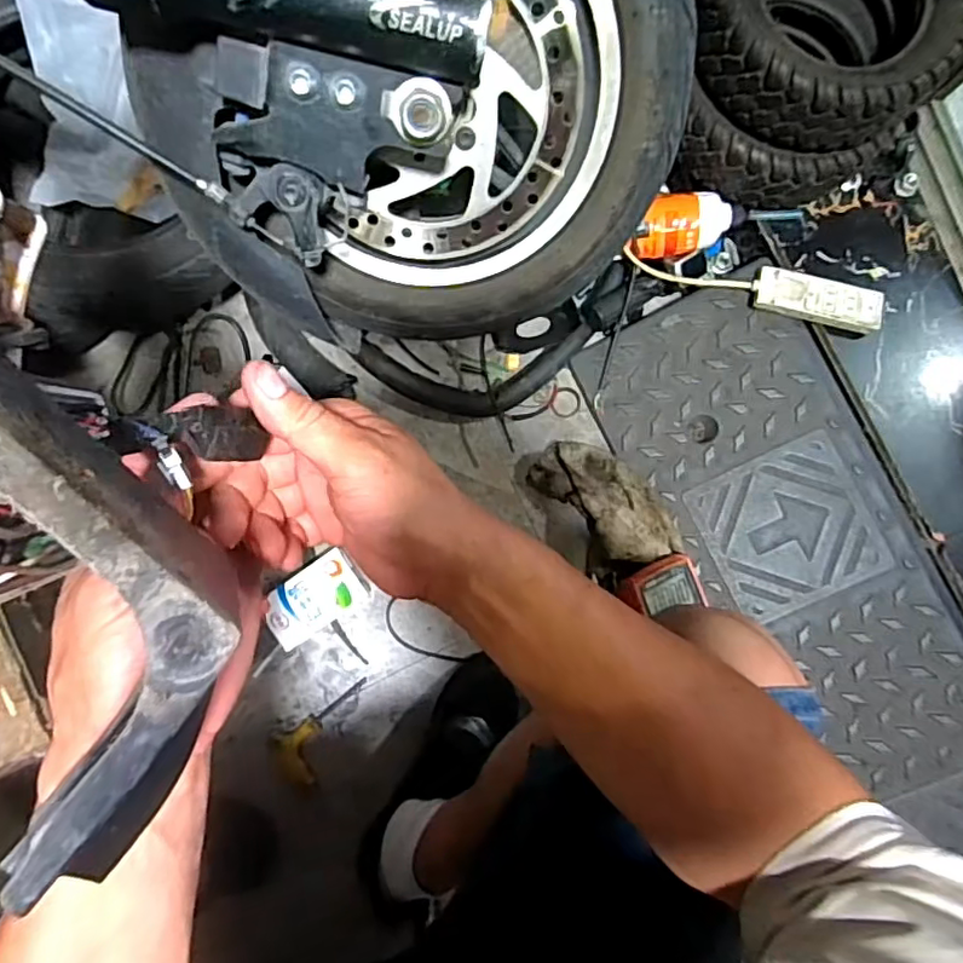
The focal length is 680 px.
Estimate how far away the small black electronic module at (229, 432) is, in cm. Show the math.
Endpoints: (179, 437), (270, 437)
True span ~ 4.1 cm
Span in pixels = 270 - 179 = 91 px
Depth = focal length * true span / span in pixels = 680 * 4.1 / 91 = 30.6 cm
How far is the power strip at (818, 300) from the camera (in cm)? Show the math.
Endpoints: (752, 283), (883, 316)
True span ~ 15.3 cm
Span in pixels = sqrt((883 - 752)**2 + (316 - 283)**2) = 135 px
Depth = focal length * true span / span in pixels = 680 * 15.3 / 135 = 77.1 cm
